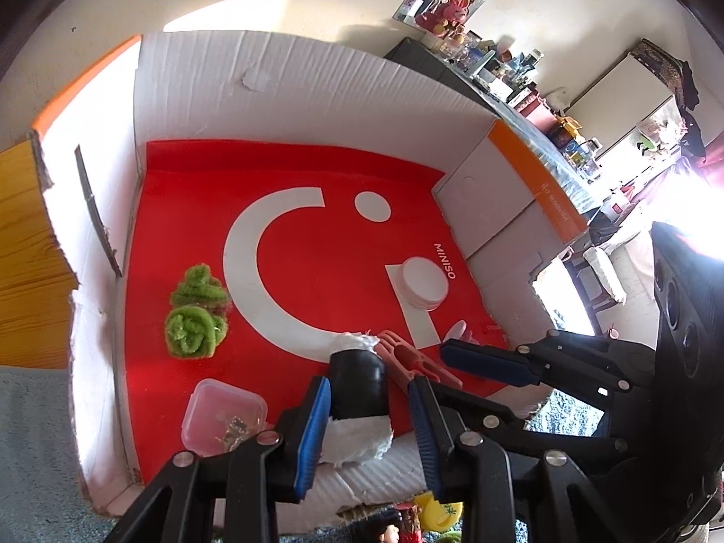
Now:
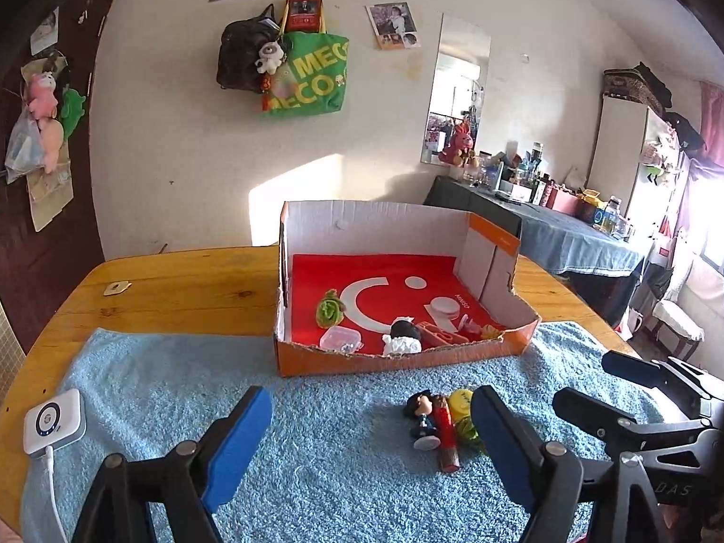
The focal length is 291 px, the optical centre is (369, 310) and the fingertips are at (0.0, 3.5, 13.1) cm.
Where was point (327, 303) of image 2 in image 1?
[185, 319]
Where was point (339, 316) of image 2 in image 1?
[215, 337]
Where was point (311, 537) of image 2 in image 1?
out of view
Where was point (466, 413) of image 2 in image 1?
[445, 530]
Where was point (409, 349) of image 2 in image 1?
[374, 471]
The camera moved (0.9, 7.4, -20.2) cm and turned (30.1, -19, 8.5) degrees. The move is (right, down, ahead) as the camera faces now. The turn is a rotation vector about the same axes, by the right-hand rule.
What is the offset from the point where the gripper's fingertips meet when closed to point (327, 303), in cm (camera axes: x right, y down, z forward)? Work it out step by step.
Same point in image 1: (185, 319)
Lens distortion: significant, but it mostly cancels in the depth
Without the rotation = (185, 319) rotated by (-30.1, 19, -8.5) degrees = (296, 500)
Shift in y = 500 - 303 = 197 px
Pixels from centre = 500 - 310 = 190 px
Depth = (focal length * move down - pixels from centre * move ahead) / shift = (291 * 7.4 - 190 * (-20.2)) / 197 = (2153.4 - (-3838)) / 197 = 5991.4 / 197 = 30.4 cm
Right of the camera = (x - centre x) * depth / focal length = (327 - 369) * 30.4 / 291 = -4.4 cm
Down from the camera = (y - centre y) * depth / focal length = (303 - 310) * 30.4 / 291 = -0.7 cm
From the fingertips = (right, down, depth) - fingertips = (-4.4, -0.7, 30.4) - (0.0, 3.5, 13.1) = (-4.4, -4.2, 17.3) cm
Between the fingers? no
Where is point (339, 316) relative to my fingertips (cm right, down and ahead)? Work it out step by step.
Same point in image 1: (215, 337)
Lens distortion: significant, but it mostly cancels in the depth
Without the rotation = (215, 337) rotated by (-30.1, 19, -8.5) degrees = (323, 522)
Shift in y = 522 - 316 = 206 px
Pixels from centre = 522 - 310 = 212 px
Depth = (focal length * move down - pixels from centre * move ahead) / shift = (291 * 7.4 - 212 * (-20.2)) / 206 = (2153.4 - (-4282.4)) / 206 = 6435.8 / 206 = 31.2 cm
Right of the camera = (x - centre x) * depth / focal length = (339 - 369) * 31.2 / 291 = -3.2 cm
Down from the camera = (y - centre y) * depth / focal length = (316 - 310) * 31.2 / 291 = 0.6 cm
From the fingertips = (right, down, depth) - fingertips = (-3.2, 0.6, 31.2) - (0.0, 3.5, 13.1) = (-3.2, -2.9, 18.1) cm
Between the fingers? no
